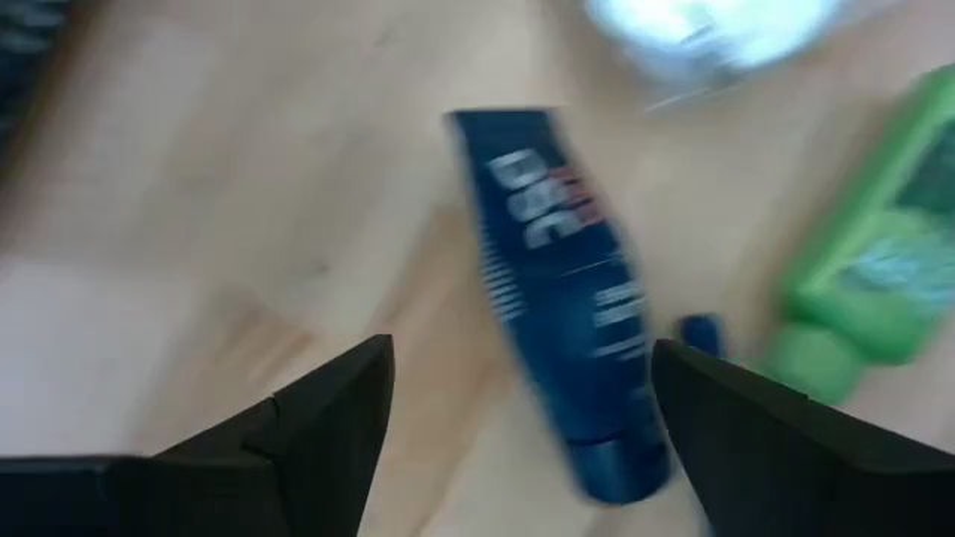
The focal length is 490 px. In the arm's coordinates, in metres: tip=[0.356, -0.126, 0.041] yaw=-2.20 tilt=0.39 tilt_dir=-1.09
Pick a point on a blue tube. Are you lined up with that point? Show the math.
Blue tube: at (564, 291)
Going straight down, the gripper lands at: (526, 356)
Error right in the image ≈ 0.007 m
Error up in the image ≈ 0.015 m
Image right, in the arm's axes = (cos(yaw), sin(yaw)) = (cos(-2.20), sin(-2.20)) = (-0.589, -0.808)
Image up, in the arm's axes = (-sin(yaw), cos(yaw)) = (0.808, -0.589)
Move = error right × image right + error up × image up = 0.007 × (-0.589, -0.808) + 0.015 × (0.808, -0.589) = (0.008, -0.014) m
Target = tip + move = (0.356, -0.126) + (0.008, -0.014) = (0.364, -0.140) m
Distance to move = √(0.008² + (-0.014)²) = 0.016 m
Lined up (within 0.02 m)? 0.016 < 0.02, so yes
